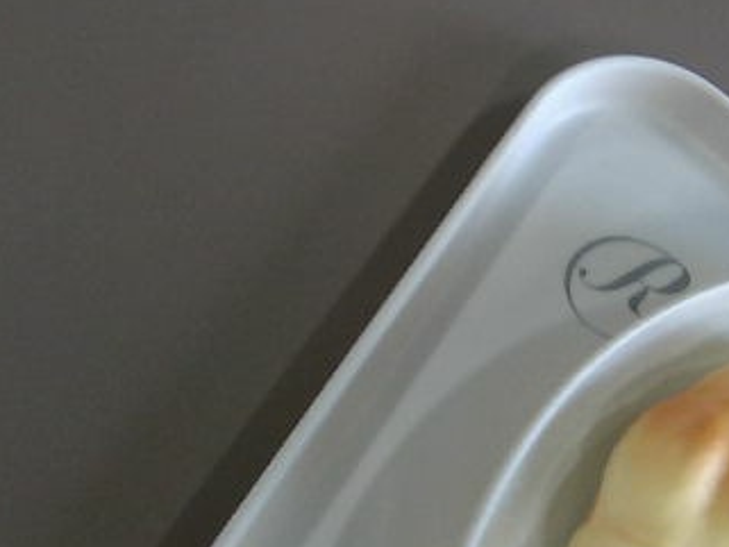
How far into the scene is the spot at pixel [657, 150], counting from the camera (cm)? 24.4
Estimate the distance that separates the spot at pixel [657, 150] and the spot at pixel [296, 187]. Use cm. 8.6
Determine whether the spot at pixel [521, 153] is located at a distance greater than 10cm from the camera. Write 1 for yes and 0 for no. 1
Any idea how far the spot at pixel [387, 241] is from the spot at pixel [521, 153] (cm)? 3.6
